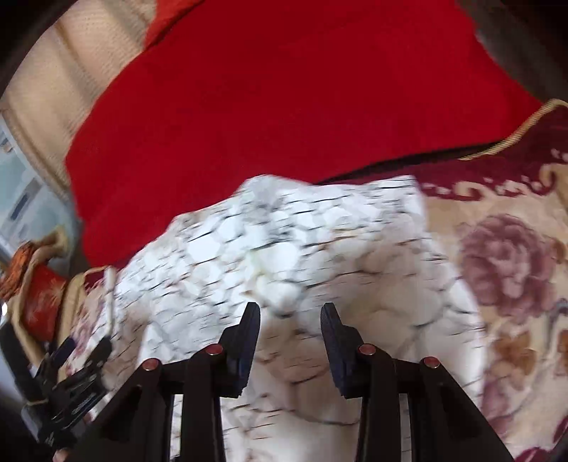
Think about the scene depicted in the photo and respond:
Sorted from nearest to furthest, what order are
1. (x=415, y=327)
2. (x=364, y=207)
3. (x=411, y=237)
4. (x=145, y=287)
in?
(x=415, y=327)
(x=411, y=237)
(x=364, y=207)
(x=145, y=287)

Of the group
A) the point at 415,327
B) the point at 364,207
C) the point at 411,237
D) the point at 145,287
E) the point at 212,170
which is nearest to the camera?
the point at 415,327

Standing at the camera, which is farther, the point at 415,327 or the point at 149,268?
the point at 149,268

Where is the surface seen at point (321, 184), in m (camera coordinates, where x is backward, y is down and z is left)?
(-0.328, -0.103, -0.053)

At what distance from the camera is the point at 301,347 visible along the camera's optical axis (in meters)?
0.135

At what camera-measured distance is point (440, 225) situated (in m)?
0.193

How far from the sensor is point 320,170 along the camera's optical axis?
323 mm

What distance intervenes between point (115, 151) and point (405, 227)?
2.072 feet

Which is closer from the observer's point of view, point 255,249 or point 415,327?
point 415,327

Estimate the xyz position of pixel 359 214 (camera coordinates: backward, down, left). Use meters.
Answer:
(-0.185, -0.032, -0.064)

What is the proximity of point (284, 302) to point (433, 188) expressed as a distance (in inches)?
9.18

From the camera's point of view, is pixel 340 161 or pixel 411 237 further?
pixel 340 161

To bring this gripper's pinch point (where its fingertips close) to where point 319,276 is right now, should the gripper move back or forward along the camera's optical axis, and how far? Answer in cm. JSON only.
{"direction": "forward", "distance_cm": 3.8}

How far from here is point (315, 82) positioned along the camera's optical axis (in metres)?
0.272

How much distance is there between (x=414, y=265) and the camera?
0.130 meters

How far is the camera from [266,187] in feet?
0.694

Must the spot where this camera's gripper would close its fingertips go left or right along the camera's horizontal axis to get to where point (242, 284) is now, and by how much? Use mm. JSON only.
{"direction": "left", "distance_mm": 39}

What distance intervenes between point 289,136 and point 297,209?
181 millimetres

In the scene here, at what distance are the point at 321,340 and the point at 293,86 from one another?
35.8 centimetres

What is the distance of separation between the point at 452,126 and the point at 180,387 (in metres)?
0.434

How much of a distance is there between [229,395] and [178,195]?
43.2 cm

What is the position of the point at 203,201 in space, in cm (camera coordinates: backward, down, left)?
(-39.6, -9.4, 16.6)

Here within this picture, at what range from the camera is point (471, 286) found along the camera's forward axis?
14.3 cm

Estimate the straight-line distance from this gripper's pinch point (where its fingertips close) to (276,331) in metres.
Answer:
0.031

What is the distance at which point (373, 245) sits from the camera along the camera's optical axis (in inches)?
6.38

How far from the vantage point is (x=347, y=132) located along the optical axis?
29.1 centimetres

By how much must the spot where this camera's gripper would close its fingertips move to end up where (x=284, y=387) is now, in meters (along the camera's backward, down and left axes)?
(0.008, 0.052, 0.003)
